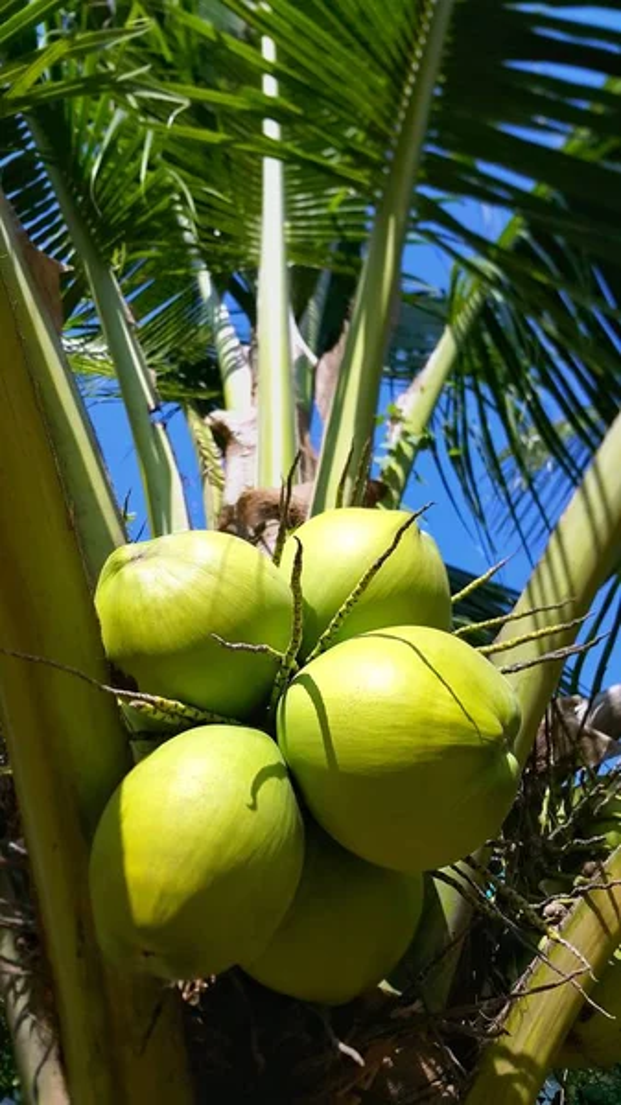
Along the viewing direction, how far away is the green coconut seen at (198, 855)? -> Somewhere near 57.3 in.
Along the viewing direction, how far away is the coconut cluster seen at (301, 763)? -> Somewhere near 62.1 in.
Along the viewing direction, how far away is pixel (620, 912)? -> Somewhere near 70.6 in.
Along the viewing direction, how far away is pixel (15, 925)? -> Somewhere near 64.9 in.
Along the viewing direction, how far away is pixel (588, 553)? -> Somewhere near 76.9 in.
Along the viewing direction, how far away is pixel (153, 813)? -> Somewhere near 58.2 in.
